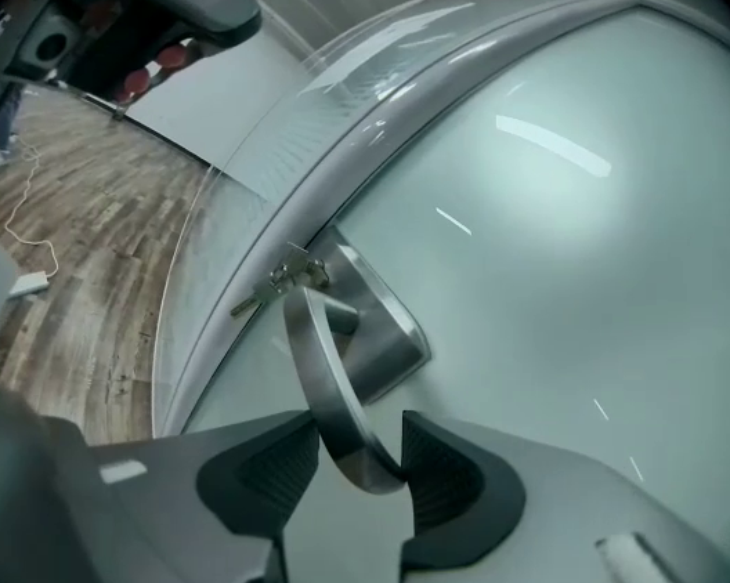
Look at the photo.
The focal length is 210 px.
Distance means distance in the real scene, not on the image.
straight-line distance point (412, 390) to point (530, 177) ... 19.0 centimetres
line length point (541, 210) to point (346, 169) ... 18.0 centimetres
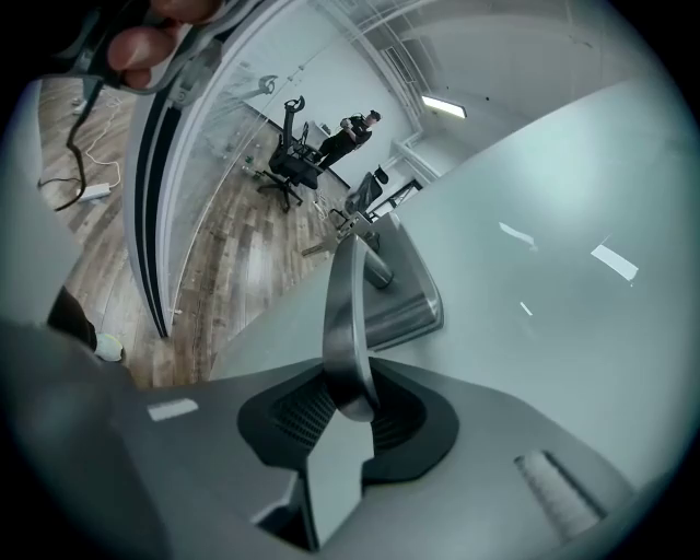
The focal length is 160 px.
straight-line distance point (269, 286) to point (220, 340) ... 51.5 centimetres
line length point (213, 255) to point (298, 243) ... 84.7 centimetres
